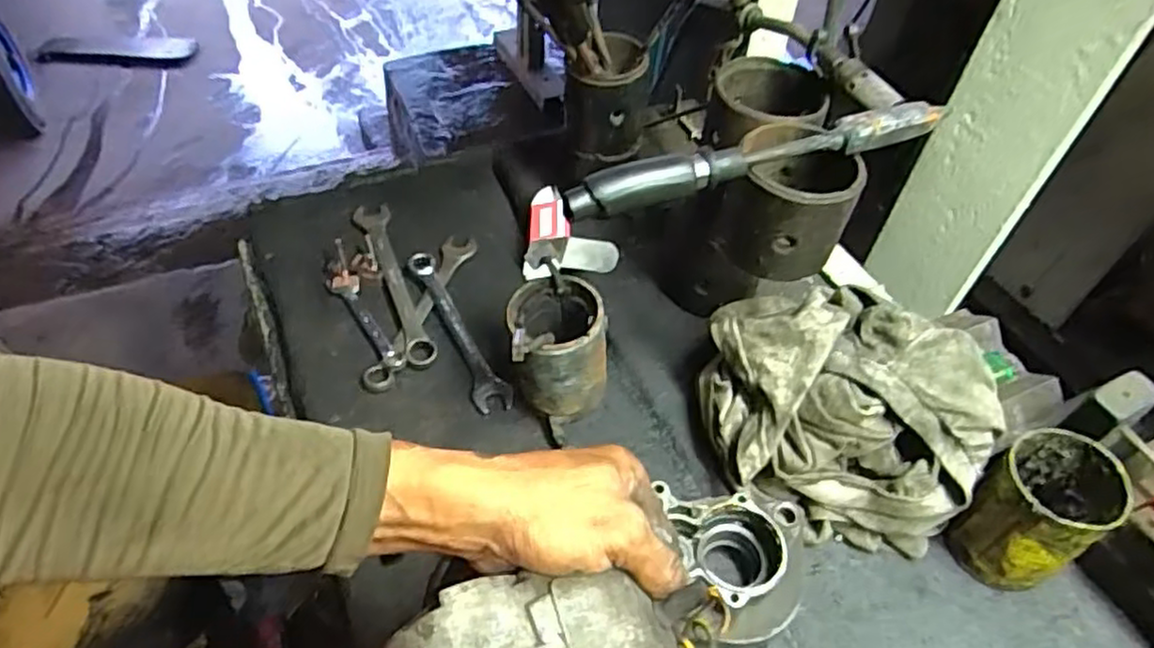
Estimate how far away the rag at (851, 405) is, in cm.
54.0
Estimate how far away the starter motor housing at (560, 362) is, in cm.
57.3
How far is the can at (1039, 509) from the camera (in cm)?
51.4
